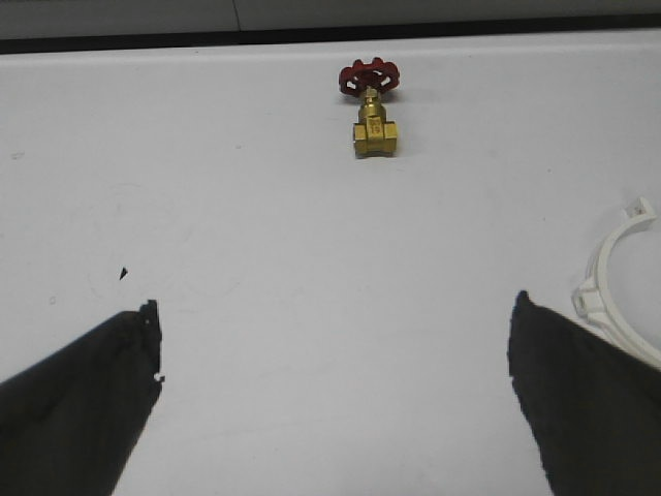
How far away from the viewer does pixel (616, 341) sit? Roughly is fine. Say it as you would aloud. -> three hundred forty-seven millimetres
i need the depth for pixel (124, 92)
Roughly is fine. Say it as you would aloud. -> four hundred fifty-seven millimetres
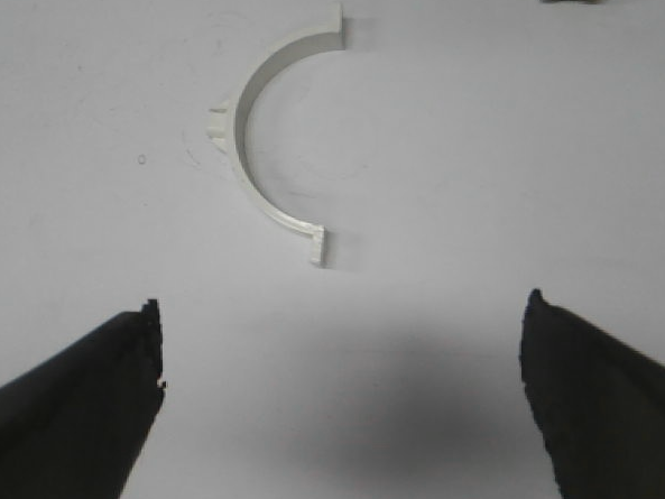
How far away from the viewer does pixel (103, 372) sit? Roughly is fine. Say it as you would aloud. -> eighty-nine millimetres
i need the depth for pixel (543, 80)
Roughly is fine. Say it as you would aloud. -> three hundred nine millimetres
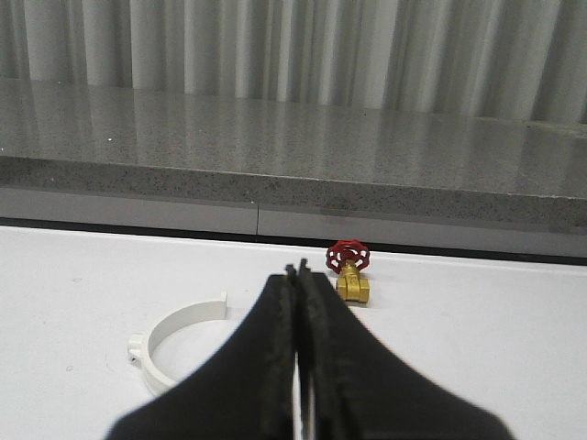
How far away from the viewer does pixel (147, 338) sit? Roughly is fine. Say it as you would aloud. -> three hundred ninety-one millimetres
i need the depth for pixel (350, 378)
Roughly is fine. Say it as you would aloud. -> seventy-one millimetres
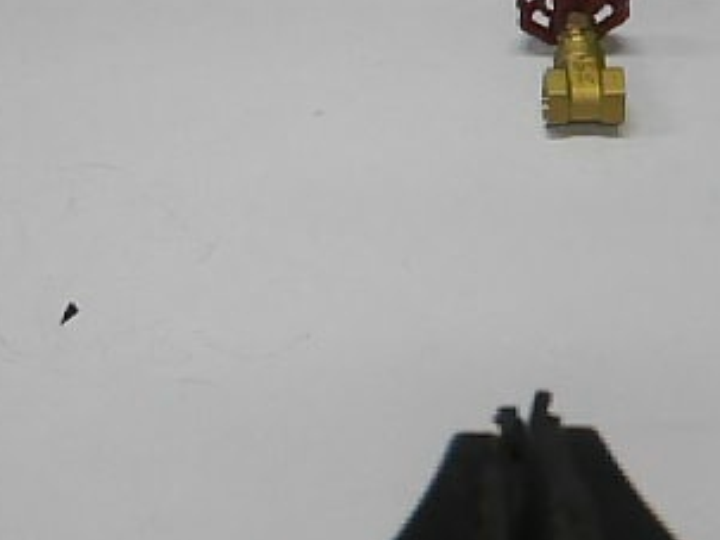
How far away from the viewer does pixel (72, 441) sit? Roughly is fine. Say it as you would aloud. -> four hundred four millimetres
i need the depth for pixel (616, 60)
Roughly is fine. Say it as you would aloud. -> five hundred twenty-six millimetres
